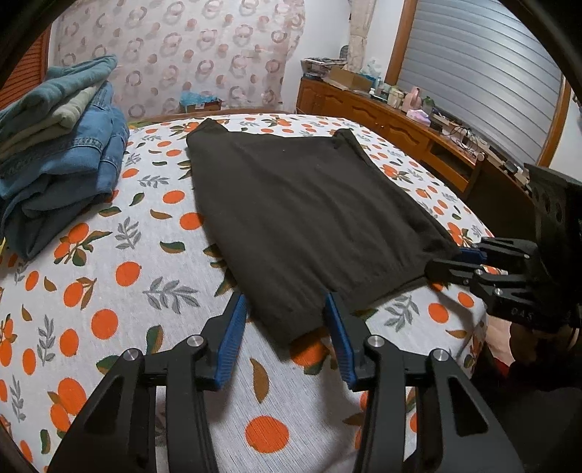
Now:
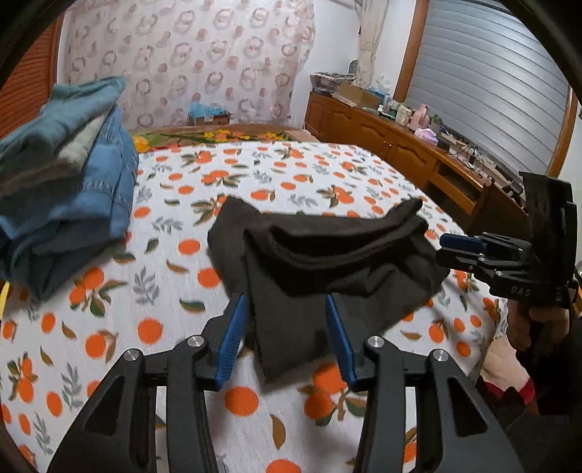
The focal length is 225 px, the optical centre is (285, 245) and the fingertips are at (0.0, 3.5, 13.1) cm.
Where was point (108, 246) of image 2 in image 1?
[94, 203]
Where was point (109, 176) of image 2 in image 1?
[99, 135]
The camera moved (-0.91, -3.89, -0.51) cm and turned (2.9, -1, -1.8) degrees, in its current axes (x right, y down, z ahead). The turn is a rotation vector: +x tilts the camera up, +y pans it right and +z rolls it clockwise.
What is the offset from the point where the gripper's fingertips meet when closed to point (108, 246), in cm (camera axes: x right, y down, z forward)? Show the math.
In image 1: (94, 203)
Lens distortion: too large to triangulate
Depth by eye ≈ 16.8 cm
Right of the camera ≈ -17.1 cm
Down from the camera ≈ 0.1 cm
From the fingertips = (right, down, depth) - fingertips = (-17.1, 0.1, 16.8) - (0.0, 3.5, 13.1) = (-17.1, -3.4, 3.7) cm
Between the fingers? no
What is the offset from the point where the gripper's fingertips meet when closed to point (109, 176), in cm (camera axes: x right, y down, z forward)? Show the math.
In image 1: (99, 135)
Lens distortion: too large to triangulate
Depth by eye ≈ 15.1 cm
Right of the camera ≈ -16.0 cm
Down from the camera ≈ -6.3 cm
From the fingertips = (right, down, depth) - fingertips = (-16.0, -6.3, 15.1) - (0.0, 3.5, 13.1) = (-16.0, -9.8, 2.0) cm
Between the fingers? no
